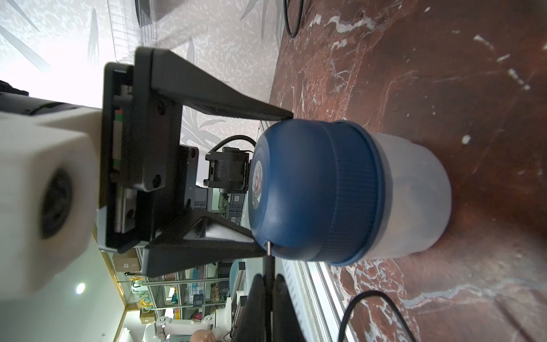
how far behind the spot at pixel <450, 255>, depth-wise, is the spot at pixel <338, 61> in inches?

about 5.3 inches

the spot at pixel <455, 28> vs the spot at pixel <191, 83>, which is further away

the spot at pixel <455, 28>

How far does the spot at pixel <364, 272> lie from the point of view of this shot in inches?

about 7.0 inches

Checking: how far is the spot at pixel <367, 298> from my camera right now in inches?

about 6.8 inches

